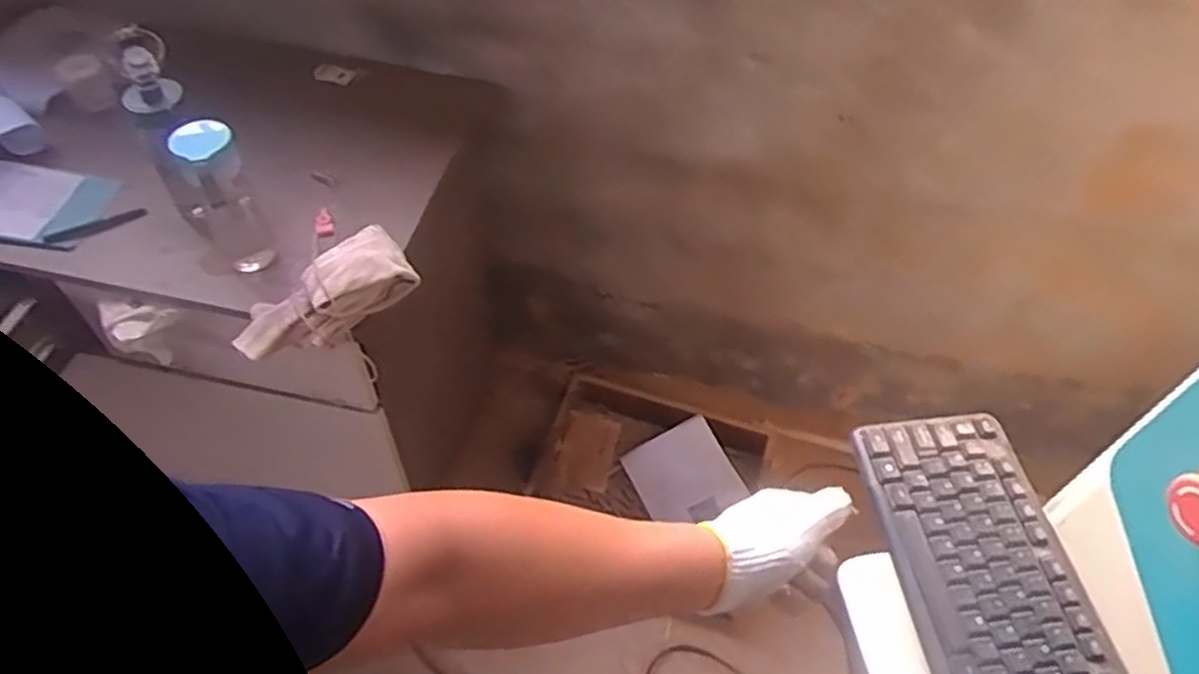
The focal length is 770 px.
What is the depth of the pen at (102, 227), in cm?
104.9
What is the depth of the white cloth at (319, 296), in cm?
97.7
